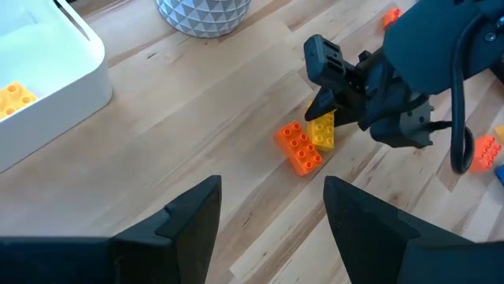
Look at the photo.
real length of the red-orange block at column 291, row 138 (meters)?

Around 0.064 meters.

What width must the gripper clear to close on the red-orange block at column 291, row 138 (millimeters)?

Around 32 millimeters.

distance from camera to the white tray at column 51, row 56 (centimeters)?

Around 28.2 centimeters.

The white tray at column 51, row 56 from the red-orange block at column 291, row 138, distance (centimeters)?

Around 29.2 centimeters.

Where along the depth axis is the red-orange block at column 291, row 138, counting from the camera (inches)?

Around 12.7 inches.

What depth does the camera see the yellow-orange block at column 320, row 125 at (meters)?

Around 0.327 meters.

